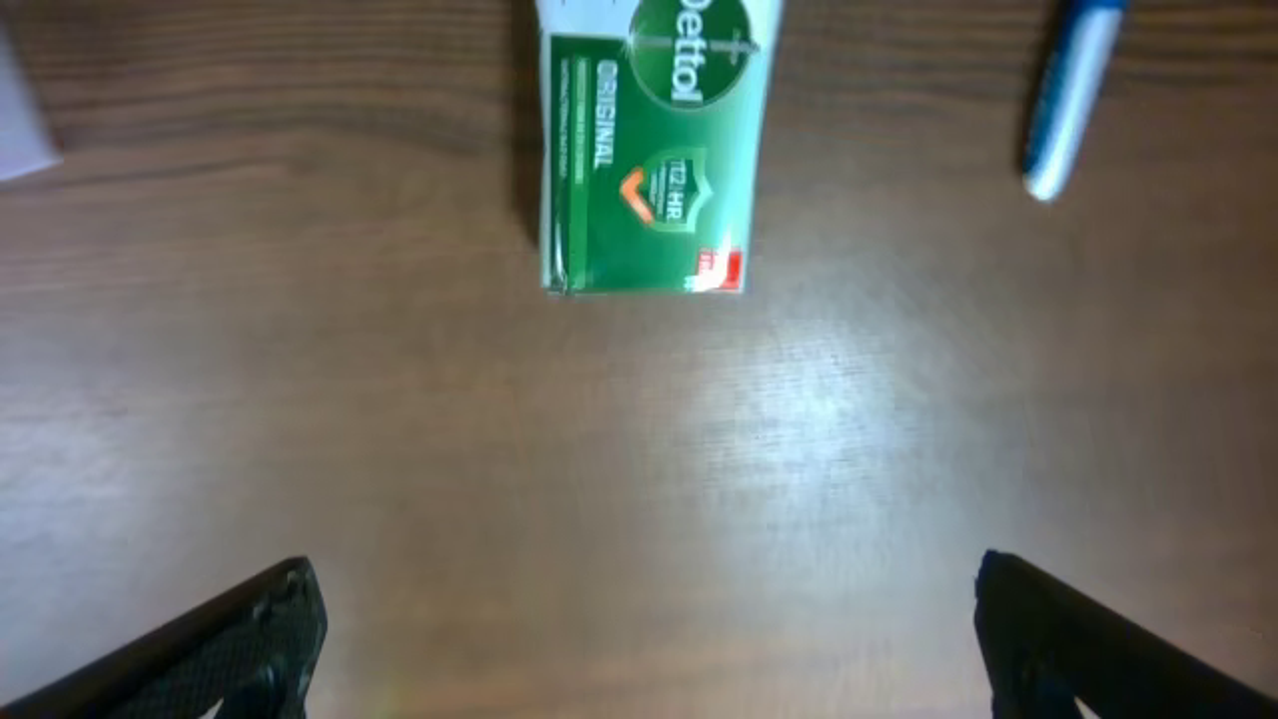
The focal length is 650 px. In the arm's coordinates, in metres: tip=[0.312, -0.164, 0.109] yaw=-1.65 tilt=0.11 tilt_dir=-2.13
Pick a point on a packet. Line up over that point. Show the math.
Packet: pixel (653, 62)
Where the gripper would land: (597, 288)
Gap right in the image: about 0.013 m
Gap up in the image: about 0.066 m
Image right, in the arm's axes = (cos(yaw), sin(yaw)) = (cos(-1.65), sin(-1.65)) = (-0.079, -0.997)
Image up, in the arm's axes = (-sin(yaw), cos(yaw)) = (0.997, -0.079)
Move = gap right * image right + gap up * image up = 0.013 * (-0.079, -0.997) + 0.066 * (0.997, -0.079) = (0.065, -0.018) m
New position = tip + move = (0.312, -0.164) + (0.065, -0.018) = (0.377, -0.182) m
Distance to move = sqrt(0.065^2 + (-0.018)^2) = 0.067 m
Lined up already (within 0.02 m)? 0.067 >= 0.02, so no
